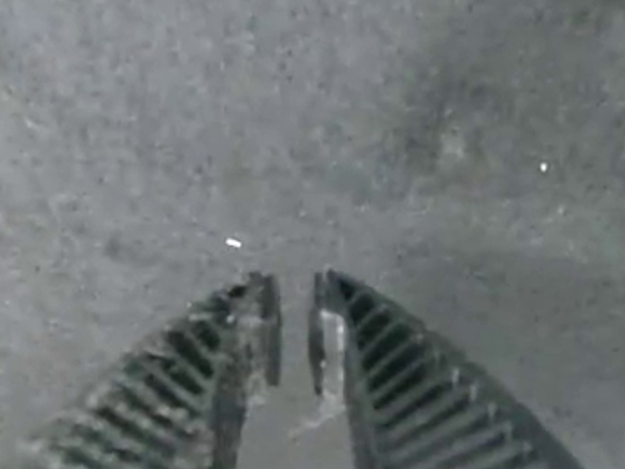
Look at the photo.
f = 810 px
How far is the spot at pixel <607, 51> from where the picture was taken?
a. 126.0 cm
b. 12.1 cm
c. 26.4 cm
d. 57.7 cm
b
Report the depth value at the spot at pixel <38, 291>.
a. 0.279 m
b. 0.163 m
b
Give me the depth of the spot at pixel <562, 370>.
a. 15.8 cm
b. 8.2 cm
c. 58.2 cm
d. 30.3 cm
a
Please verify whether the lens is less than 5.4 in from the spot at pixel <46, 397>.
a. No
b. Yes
a
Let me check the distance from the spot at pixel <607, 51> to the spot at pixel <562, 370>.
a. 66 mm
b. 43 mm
a
